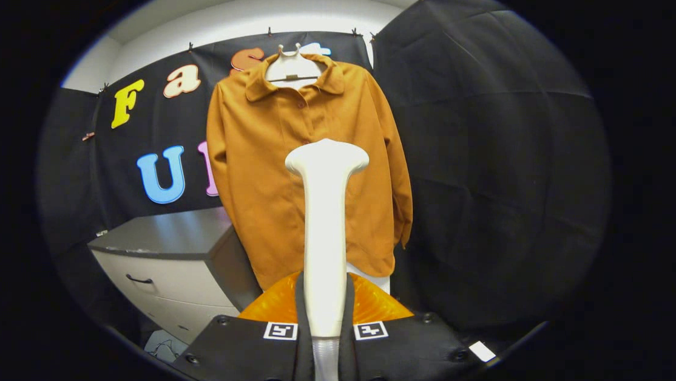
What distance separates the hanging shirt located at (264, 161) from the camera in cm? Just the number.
41.3

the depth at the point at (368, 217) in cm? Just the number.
47.1

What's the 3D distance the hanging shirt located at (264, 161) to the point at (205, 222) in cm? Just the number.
23.6

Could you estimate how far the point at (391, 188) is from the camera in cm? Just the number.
49.7

